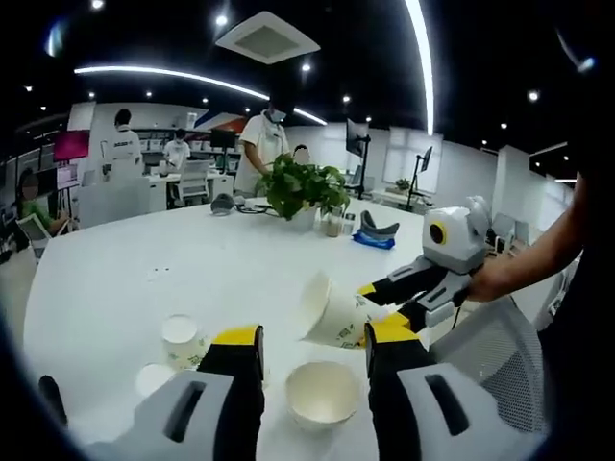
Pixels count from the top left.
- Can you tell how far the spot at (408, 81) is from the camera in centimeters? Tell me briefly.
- I'd estimate 269 centimeters.
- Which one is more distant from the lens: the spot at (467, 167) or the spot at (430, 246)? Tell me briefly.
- It would be the spot at (467, 167).
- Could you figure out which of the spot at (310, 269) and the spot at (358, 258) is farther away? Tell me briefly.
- The spot at (358, 258) is the farther one.
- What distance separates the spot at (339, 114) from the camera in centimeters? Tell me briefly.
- 518 centimeters, roughly.
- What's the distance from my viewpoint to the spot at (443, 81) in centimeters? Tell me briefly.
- It's 219 centimeters away.
